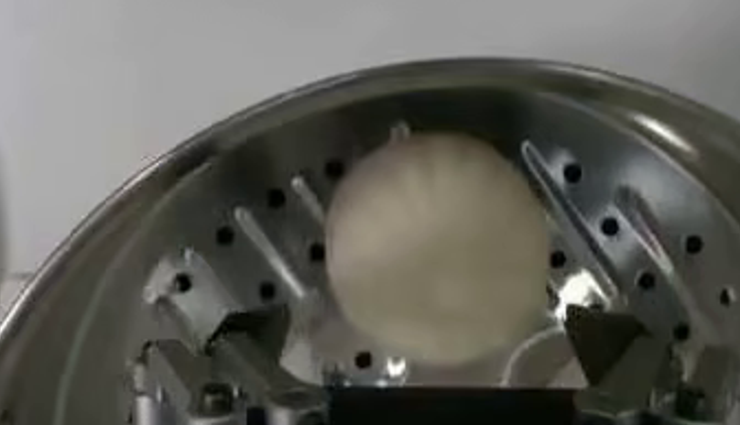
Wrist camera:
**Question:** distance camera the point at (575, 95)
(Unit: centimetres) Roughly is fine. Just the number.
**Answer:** 21

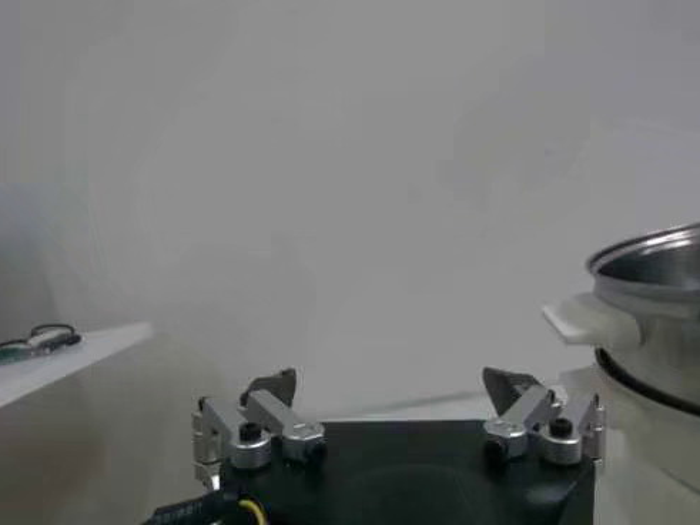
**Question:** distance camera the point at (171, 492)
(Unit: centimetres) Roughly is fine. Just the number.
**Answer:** 78

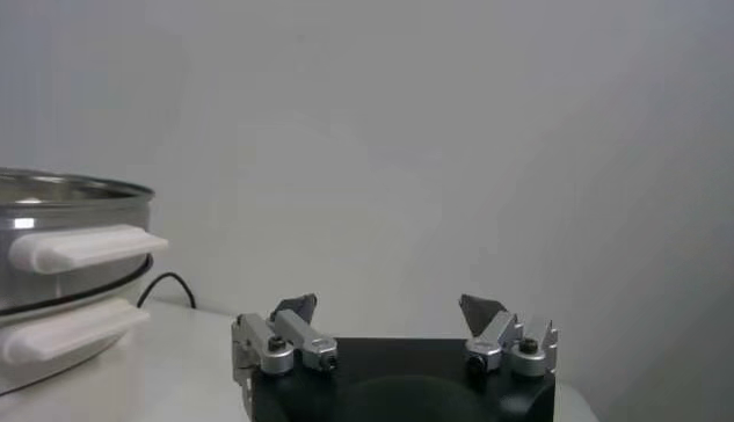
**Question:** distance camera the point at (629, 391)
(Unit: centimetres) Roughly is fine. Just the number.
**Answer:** 52

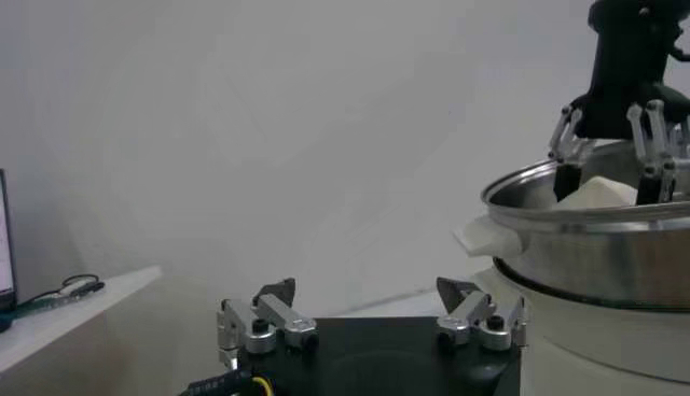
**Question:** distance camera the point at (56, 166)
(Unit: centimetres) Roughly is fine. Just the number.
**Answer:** 69

